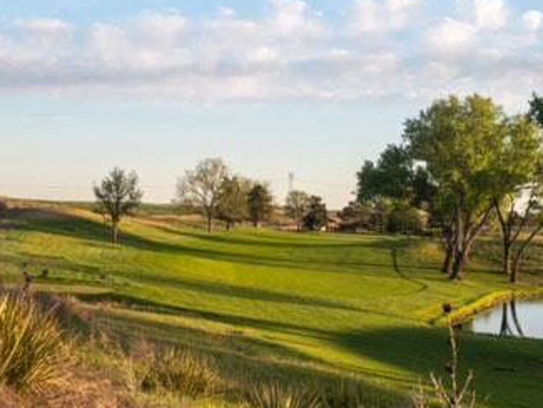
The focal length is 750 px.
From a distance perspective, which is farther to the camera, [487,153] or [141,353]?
[487,153]

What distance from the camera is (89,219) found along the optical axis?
73.8 metres

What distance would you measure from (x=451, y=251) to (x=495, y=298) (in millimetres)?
13918

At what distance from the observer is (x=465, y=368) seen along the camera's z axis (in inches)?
938

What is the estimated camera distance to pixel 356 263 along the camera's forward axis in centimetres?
6709

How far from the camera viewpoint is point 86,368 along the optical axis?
1032cm

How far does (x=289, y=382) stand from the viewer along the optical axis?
14513 mm

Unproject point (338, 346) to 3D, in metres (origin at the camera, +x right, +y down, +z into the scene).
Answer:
(2.40, 5.13, 26.62)

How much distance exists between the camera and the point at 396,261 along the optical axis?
70.7 metres

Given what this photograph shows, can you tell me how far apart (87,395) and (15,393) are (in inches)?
28.9

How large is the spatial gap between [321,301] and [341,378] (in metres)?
24.3

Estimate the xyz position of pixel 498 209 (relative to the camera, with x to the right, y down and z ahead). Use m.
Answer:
(20.52, 0.54, 66.86)

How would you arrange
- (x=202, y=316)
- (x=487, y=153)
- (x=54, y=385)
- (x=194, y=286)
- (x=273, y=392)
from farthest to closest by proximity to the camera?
(x=487, y=153), (x=194, y=286), (x=202, y=316), (x=273, y=392), (x=54, y=385)

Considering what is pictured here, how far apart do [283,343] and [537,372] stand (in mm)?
9504

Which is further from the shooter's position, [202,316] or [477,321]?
[477,321]

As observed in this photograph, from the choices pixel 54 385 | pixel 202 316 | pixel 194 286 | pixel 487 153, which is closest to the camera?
pixel 54 385

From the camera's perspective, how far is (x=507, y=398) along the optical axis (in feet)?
61.7

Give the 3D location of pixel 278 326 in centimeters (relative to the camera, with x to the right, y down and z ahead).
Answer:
(28, 484, 2935)

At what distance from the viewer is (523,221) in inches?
2646

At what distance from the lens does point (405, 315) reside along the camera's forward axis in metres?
40.0

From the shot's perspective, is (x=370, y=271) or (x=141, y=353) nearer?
(x=141, y=353)

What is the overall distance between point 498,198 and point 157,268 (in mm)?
29388

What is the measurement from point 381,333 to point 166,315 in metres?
9.92
